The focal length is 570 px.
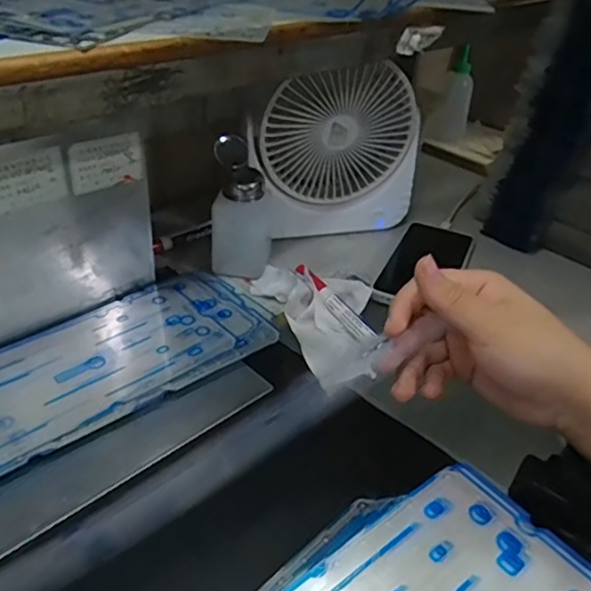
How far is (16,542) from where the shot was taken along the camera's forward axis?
332 mm

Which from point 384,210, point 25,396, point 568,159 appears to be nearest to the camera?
point 25,396

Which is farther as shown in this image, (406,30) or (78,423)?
(406,30)

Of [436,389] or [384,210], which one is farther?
[384,210]

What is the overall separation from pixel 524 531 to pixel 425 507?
0.184 feet

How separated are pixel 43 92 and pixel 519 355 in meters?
0.291

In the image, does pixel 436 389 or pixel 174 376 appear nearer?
pixel 436 389

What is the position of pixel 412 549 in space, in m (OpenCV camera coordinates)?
(0.063, 0.138, 0.310)

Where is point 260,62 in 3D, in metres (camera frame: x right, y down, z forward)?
(-0.023, -0.151, 0.370)

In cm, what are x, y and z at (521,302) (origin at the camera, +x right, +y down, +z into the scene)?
(13.4, 0.4, 34.0)

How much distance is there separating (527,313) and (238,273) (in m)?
0.309

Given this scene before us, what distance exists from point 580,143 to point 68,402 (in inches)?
21.20

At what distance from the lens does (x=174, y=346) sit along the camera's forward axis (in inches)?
18.29

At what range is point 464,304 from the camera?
330 mm

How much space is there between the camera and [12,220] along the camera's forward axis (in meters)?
0.415

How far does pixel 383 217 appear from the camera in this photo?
66.8cm

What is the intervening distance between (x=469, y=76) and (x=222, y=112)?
1.363ft

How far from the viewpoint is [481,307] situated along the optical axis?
0.335m

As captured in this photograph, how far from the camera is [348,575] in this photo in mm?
296

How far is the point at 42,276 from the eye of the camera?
0.460m

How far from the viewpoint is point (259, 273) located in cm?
58.2

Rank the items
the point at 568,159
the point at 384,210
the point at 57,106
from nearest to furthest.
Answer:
the point at 57,106, the point at 568,159, the point at 384,210

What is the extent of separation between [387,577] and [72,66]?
30.4 cm
